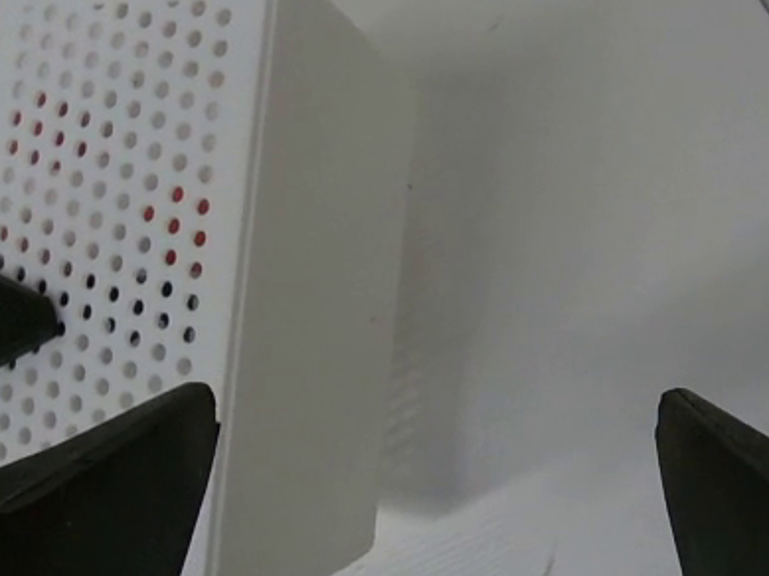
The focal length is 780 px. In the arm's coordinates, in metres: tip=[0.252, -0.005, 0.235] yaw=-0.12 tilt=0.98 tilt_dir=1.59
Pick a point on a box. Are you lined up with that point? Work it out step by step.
Box: pixel (309, 293)
Where the gripper would land, going straight down: (548, 392)
Offset right in the image ≈ -0.064 m
Offset up in the image ≈ 0.034 m
Image right, in the arm's axes = (cos(yaw), sin(yaw)) = (cos(-0.12), sin(-0.12)) = (0.993, -0.120)
Image up, in the arm's axes = (-sin(yaw), cos(yaw)) = (0.120, 0.993)
Move = offset right * image right + offset up * image up = -0.064 * (0.993, -0.120) + 0.034 * (0.120, 0.993) = (-0.059, 0.041) m
Target = tip + move = (0.252, -0.005) + (-0.059, 0.041) = (0.193, 0.036) m
Length of the move = sqrt((-0.059)^2 + 0.041^2) = 0.072 m
Lined up (within 0.02 m)? 0.072 >= 0.02, so no
